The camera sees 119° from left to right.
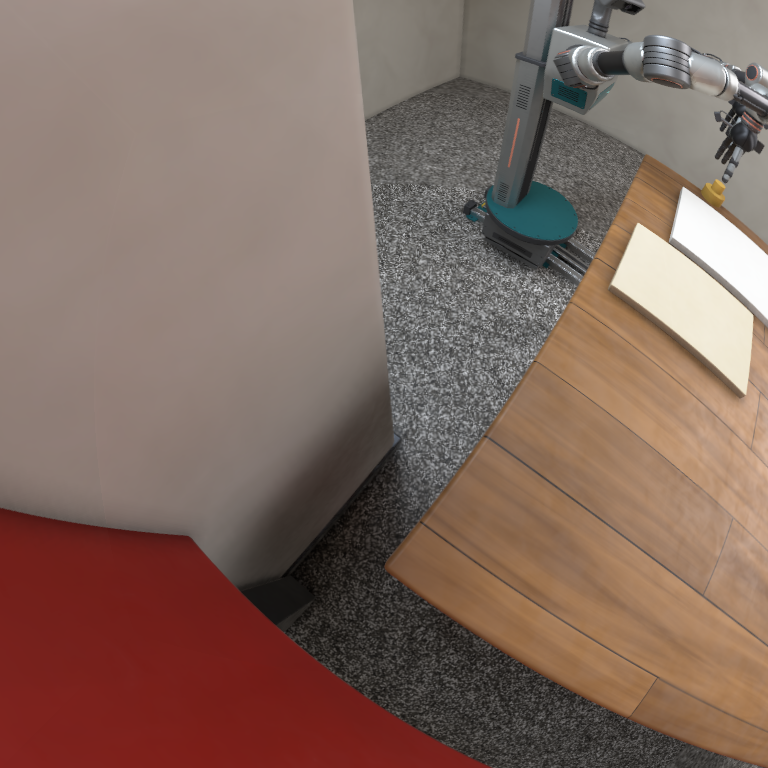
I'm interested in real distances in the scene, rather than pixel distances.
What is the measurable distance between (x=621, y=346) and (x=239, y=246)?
1.703 feet

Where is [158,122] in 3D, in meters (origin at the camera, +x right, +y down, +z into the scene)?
(-0.119, -0.138, 0.134)

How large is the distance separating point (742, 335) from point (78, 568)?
38.13 inches

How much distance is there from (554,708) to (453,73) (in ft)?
14.276

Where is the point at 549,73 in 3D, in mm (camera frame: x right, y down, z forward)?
(505, -947, 763)

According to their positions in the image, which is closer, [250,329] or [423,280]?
[250,329]

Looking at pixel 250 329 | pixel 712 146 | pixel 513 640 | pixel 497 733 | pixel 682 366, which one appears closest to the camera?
pixel 250 329

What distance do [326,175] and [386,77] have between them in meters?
2.722

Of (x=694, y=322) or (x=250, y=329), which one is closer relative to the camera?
(x=250, y=329)

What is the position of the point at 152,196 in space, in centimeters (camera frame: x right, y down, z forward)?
(-13.2, -10.7, 16.2)

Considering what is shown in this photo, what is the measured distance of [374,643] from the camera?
102.5 centimetres

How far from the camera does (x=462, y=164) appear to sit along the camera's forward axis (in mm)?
1939

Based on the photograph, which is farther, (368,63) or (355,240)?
(368,63)

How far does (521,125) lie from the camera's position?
1044 mm

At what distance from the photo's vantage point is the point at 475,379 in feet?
4.538

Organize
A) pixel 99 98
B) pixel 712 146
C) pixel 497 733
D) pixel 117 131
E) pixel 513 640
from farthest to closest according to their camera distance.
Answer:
1. pixel 712 146
2. pixel 497 733
3. pixel 513 640
4. pixel 117 131
5. pixel 99 98

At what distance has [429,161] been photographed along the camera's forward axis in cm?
195.8

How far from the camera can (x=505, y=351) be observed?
142.4 cm

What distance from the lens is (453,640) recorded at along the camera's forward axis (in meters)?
1.015

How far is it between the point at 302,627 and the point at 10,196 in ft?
4.383

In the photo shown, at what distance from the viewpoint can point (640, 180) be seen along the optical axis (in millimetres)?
647

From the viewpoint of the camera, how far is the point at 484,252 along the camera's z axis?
1636 millimetres

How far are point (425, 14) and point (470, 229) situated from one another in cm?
200.9
